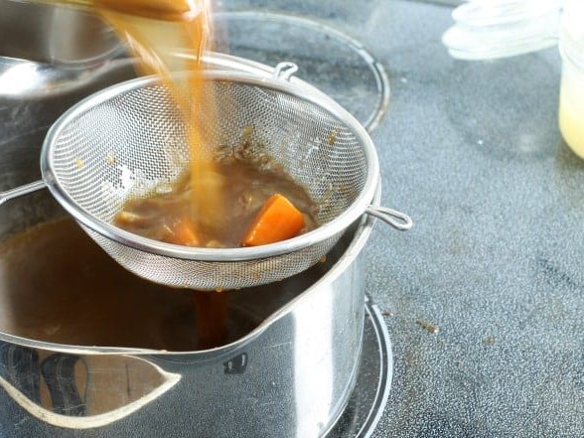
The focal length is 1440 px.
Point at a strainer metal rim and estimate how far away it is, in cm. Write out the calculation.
Pixel: (217, 252)
Endpoints: (44, 175), (377, 172)
Span in pixels = √((377 − 44)² + (175 − 172)²) = 333 px
Real span ≈ 15.6 cm
Depth = focal length × real span / span in pixels = 1440 × 15.6 / 333 = 67.5 cm
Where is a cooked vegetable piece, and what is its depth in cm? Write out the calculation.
Pixel: (274, 222)
Endpoints: (242, 243), (296, 208)
Span in pixels = √((296 − 242)² + (243 − 208)²) = 64 px
Real span ≈ 3.2 cm
Depth = focal length × real span / span in pixels = 1440 × 3.2 / 64 = 72.0 cm
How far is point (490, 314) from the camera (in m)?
0.73
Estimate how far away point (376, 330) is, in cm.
72.6
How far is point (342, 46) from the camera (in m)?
0.92
